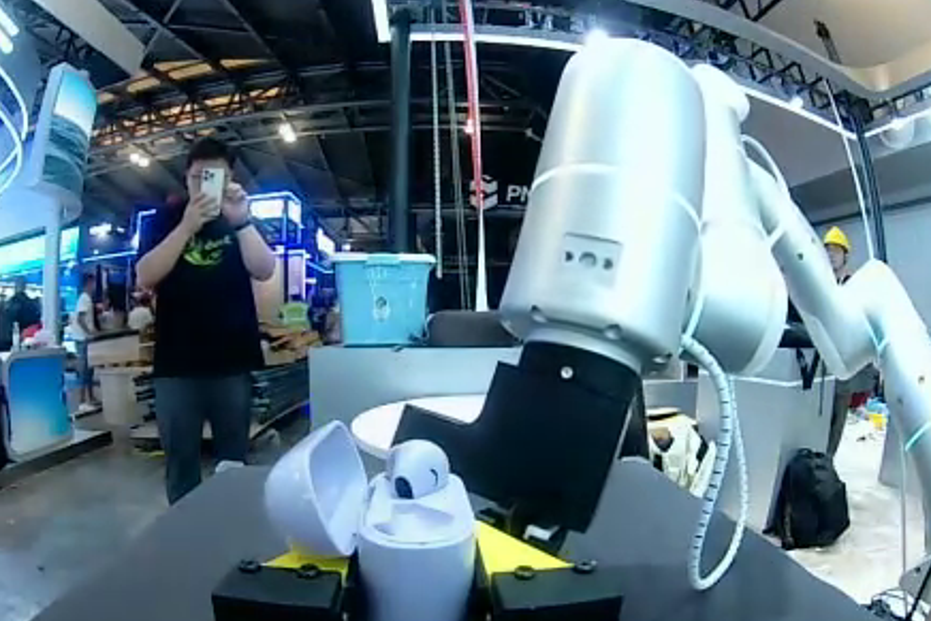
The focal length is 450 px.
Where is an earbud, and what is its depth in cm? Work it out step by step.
Pixel: (417, 464)
Edge pixels: (388, 475), (446, 461)
Apparent span = √((446 − 388)² + (475 − 461)²) = 60 px
True span ≈ 1.4 cm
Depth = focal length × true span ÷ apparent span = 450 × 1.4 ÷ 60 = 10.5 cm
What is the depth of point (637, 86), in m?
0.18
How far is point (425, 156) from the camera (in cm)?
494.4
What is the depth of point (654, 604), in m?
0.28
